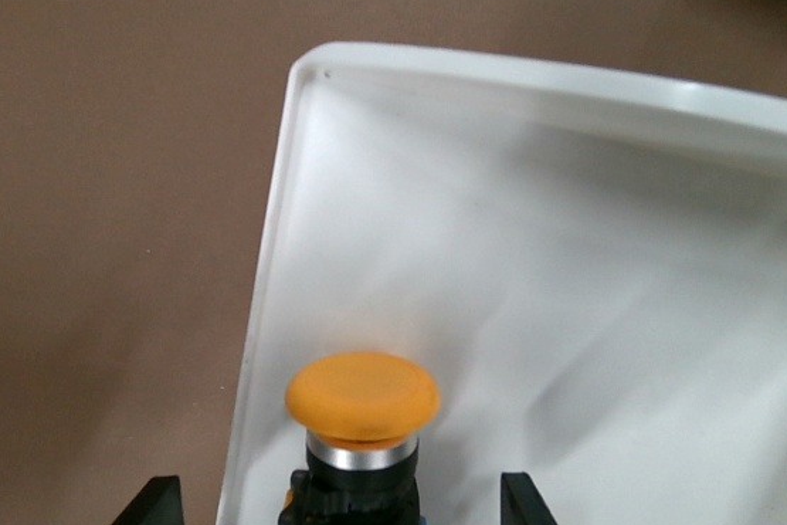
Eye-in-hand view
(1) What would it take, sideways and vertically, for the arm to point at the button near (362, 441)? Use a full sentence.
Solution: The lateral and vertical move bringing the gripper in line with the button near (362, 441) is 0.3 in to the right and 0.7 in up.
